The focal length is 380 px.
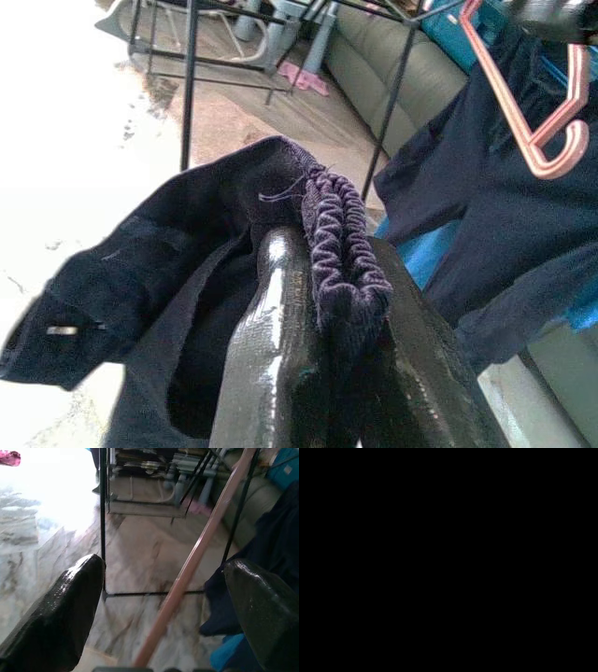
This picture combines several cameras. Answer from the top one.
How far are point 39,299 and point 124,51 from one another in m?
1.288

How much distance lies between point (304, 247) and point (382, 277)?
0.061 feet

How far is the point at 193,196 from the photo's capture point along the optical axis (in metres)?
0.132

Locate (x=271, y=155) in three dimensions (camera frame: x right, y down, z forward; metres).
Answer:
(-0.008, -0.019, 0.107)

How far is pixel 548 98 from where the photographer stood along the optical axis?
0.415 meters

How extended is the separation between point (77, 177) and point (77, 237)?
0.169 metres

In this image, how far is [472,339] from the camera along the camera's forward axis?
539 millimetres

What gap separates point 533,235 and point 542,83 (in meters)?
0.181

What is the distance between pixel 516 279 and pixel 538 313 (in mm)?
49

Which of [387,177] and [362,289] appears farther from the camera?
[387,177]

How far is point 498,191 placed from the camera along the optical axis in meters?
0.493

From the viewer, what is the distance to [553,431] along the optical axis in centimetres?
93.4

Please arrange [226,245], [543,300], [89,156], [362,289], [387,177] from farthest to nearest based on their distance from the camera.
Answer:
[89,156] → [387,177] → [543,300] → [226,245] → [362,289]

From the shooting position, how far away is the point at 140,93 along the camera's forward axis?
1.128 meters

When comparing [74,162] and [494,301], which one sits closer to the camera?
[494,301]

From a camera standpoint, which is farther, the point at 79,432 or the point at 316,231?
the point at 79,432

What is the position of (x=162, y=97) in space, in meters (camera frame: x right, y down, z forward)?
(-0.423, -0.383, 1.154)

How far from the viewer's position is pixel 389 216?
692 millimetres

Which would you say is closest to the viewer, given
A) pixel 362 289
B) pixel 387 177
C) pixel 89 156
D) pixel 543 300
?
pixel 362 289

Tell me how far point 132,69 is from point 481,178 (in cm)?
110.3

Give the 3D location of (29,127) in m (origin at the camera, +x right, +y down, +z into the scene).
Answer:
(-0.652, -0.231, 0.910)

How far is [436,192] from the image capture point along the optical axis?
584 millimetres

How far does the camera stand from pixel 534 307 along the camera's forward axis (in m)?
0.475
